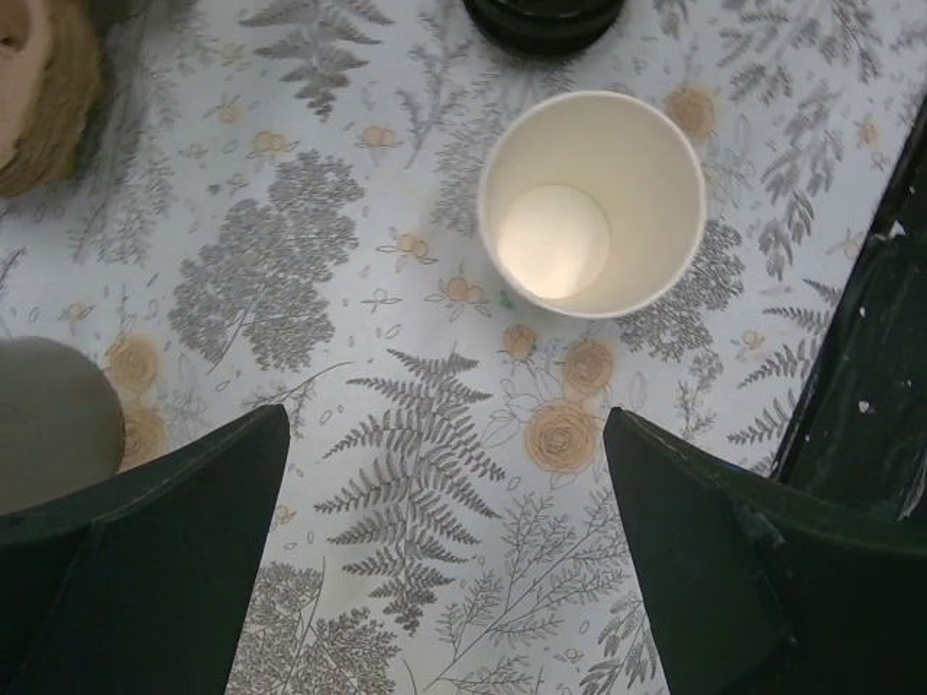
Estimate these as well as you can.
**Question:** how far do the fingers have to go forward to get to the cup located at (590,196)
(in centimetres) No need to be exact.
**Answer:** approx. 18 centimetres

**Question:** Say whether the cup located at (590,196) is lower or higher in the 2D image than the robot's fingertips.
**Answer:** higher

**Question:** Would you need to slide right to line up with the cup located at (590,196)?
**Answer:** yep

